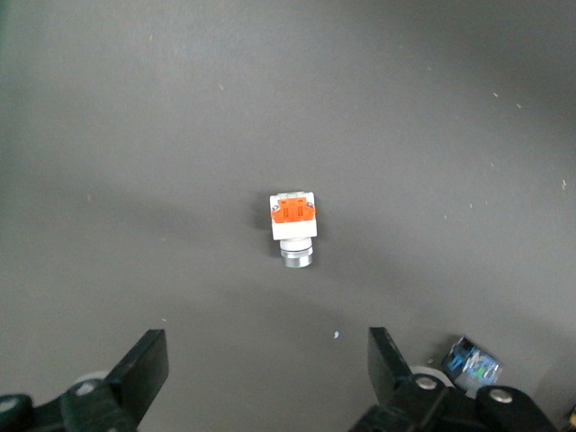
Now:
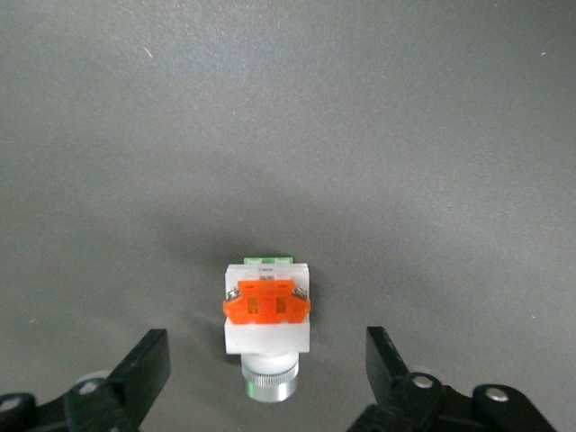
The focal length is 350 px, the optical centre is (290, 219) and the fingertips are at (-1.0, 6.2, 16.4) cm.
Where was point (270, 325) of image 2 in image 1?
[295, 222]
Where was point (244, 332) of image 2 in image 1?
[282, 227]
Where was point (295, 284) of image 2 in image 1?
[307, 200]
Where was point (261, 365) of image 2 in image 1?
[291, 246]
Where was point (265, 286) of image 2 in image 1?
[291, 201]
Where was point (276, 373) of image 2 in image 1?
[299, 249]
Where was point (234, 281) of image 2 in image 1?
[275, 201]
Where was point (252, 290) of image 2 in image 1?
[285, 204]
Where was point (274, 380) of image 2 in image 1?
[299, 254]
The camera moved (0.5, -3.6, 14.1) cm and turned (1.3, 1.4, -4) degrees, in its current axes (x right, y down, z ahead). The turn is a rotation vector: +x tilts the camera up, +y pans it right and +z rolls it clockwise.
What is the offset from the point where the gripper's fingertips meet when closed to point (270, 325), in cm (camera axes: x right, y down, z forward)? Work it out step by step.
Match in image 1: (295, 222)
Lens distortion: small
With the camera's turn undone = (295, 222) rotated by (-1.3, -1.4, 4) degrees = (286, 230)
Shift in y = 230 - 325 = -95 px
Pixels from centre = 230 - 219 = 11 px
Depth = (focal length · move down - pixels from centre · move ahead) / shift = (350 · (-3.6) - 11 · 14.1) / (-95) = (-1260 - 155.1) / (-95) = -1415.1 / (-95) = 14.9 cm
Right of the camera = (x - centre x) · depth / focal length = (270 - 290) · 14.9 / 350 = -0.9 cm
Down from the camera = (y - centre y) · depth / focal length = (325 - 219) · 14.9 / 350 = 4.5 cm
Offset = (right, down, depth) - fingertips = (-0.9, 4.5, 14.9) - (-1.0, 6.2, 16.4) = (0.1, -1.7, -1.5) cm
Is that point where the fingertips would close? no
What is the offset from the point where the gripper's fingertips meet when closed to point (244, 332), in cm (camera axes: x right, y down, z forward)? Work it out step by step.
Match in image 1: (282, 227)
Lens distortion: small
With the camera's turn undone = (282, 227) rotated by (-1.3, -1.4, 4) degrees = (273, 234)
Shift in y = 234 - 332 = -98 px
Pixels from centre = 234 - 219 = 15 px
Depth = (focal length · move down - pixels from centre · move ahead) / shift = (350 · (-3.6) - 15 · 14.1) / (-98) = (-1260 - 211.5) / (-98) = -1471.5 / (-98) = 15.0 cm
Right of the camera = (x - centre x) · depth / focal length = (244 - 290) · 15.0 / 350 = -2.0 cm
Down from the camera = (y - centre y) · depth / focal length = (332 - 219) · 15.0 / 350 = 4.8 cm
Offset = (right, down, depth) - fingertips = (-2.0, 4.8, 15.0) - (-1.0, 6.2, 16.4) = (-1.0, -1.4, -1.4) cm
Is that point where the fingertips would close? maybe
